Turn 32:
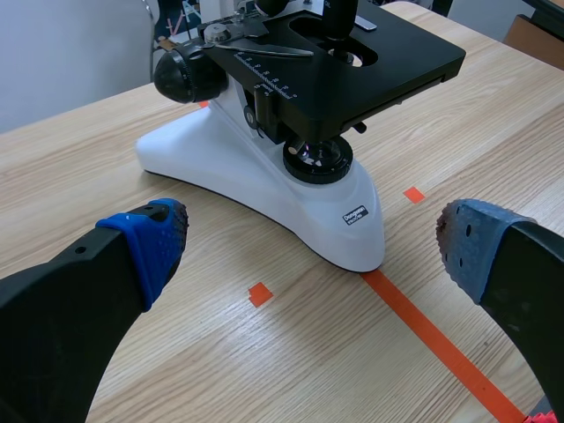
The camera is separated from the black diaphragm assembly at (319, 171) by 307 mm.
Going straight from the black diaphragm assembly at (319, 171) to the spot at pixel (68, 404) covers 259 mm.
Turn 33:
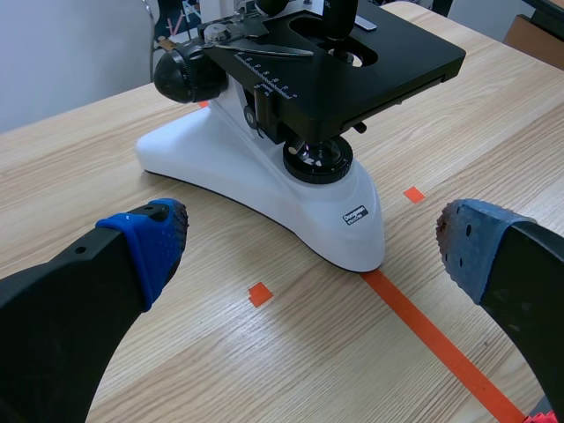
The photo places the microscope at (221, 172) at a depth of 354 mm.
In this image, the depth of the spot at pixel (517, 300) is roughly 85 mm.
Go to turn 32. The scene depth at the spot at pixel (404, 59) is 233 mm.
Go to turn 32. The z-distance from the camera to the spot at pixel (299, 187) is 314 mm.
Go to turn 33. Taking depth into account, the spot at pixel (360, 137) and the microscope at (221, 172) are 212 mm apart.
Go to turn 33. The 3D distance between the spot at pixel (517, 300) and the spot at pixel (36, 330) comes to 106 mm.
